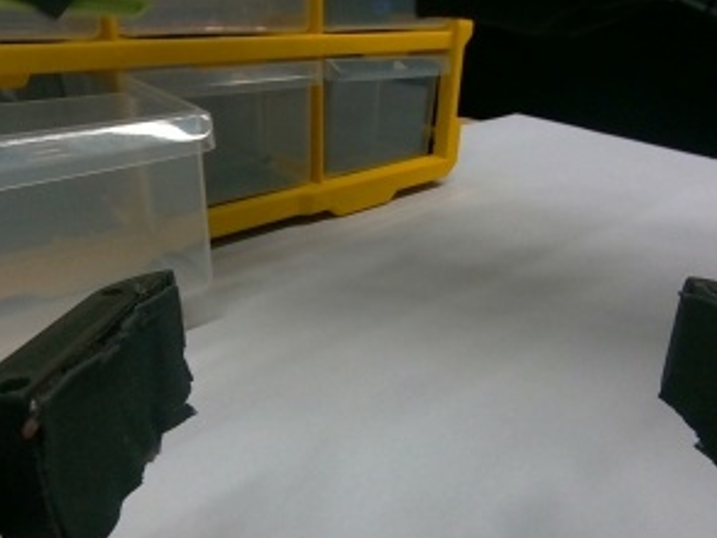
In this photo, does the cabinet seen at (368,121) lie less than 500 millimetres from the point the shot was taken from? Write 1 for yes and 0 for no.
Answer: 1
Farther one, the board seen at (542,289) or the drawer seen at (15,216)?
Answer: the board
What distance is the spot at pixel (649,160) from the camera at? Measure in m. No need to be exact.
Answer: 0.53 metres
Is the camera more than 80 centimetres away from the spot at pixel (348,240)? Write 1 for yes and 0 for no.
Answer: 0
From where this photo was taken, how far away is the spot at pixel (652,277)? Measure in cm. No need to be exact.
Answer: 32 centimetres
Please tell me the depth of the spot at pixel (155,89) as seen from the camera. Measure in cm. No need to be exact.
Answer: 25 centimetres
